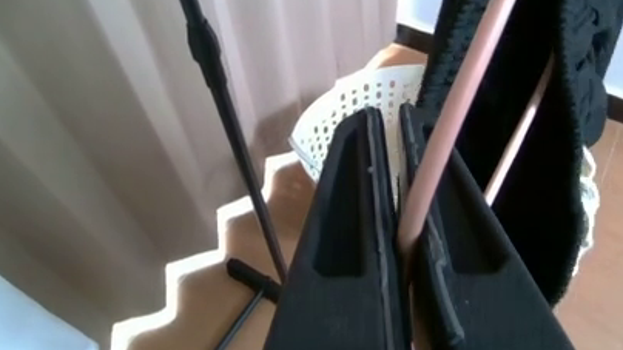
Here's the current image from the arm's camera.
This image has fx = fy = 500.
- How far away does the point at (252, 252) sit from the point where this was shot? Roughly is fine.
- 134 centimeters
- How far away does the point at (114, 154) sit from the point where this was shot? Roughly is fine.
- 95 centimeters
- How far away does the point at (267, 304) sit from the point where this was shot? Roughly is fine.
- 123 centimeters
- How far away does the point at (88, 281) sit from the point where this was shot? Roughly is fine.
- 103 centimeters
